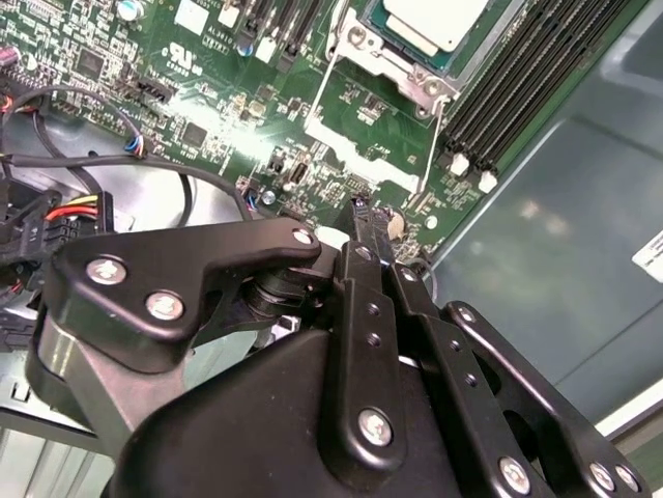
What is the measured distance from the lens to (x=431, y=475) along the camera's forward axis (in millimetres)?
69

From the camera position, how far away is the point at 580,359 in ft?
0.499

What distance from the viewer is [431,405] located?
3.38 inches

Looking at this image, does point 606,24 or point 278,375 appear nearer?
point 278,375

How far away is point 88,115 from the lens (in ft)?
0.706

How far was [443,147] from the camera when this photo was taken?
0.217m

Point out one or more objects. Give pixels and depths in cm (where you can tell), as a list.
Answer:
- thin wire locking lever [321, 88]
- cpu cover [406, 64]: 20.2 cm

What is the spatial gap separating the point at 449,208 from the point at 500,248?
45 mm

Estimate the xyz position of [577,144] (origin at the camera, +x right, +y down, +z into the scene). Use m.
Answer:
(0.122, -0.050, 0.200)

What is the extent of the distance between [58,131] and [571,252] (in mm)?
275

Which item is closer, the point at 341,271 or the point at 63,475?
the point at 341,271

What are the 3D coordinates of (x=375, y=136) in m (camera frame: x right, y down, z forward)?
(0.025, -0.060, 0.227)

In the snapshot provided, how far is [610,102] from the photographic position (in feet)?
0.629

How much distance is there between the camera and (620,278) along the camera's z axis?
5.98 inches

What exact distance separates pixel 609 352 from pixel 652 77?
0.127 meters

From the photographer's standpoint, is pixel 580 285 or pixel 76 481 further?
pixel 76 481

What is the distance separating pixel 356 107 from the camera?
8.59 inches

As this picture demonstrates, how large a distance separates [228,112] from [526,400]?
0.189 meters
